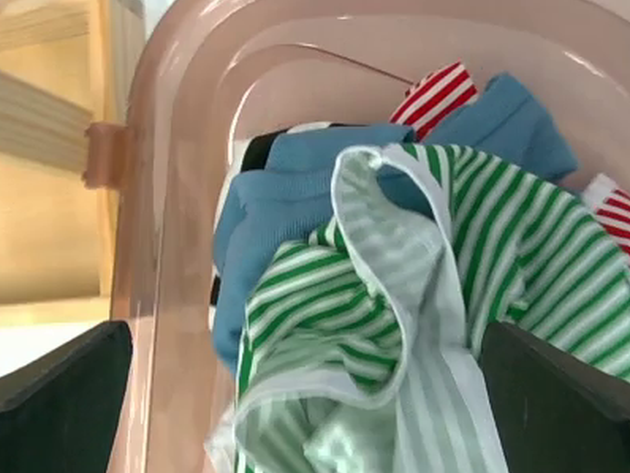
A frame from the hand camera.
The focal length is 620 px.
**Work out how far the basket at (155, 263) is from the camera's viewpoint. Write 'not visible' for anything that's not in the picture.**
About 14.1 inches.

